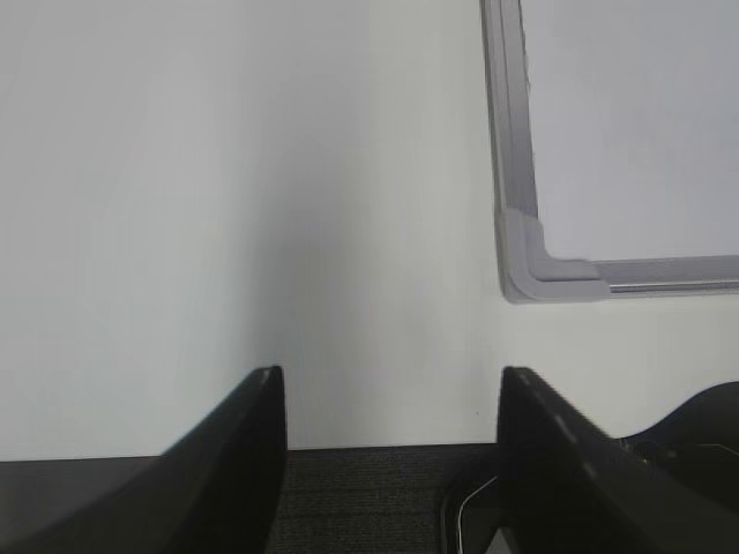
Report the depth value at the spot at pixel (716, 373). [millimeters]
Close to 263 mm.

What's the z-distance of the spot at pixel (737, 487) from the camera in millimeters?
Approximately 256 mm.

What's the z-distance of the spot at pixel (711, 17) from the camera in millimeters?
296 mm from the camera.

Are the camera and the spot at pixel (103, 338) separated by more than 500 mm?
no

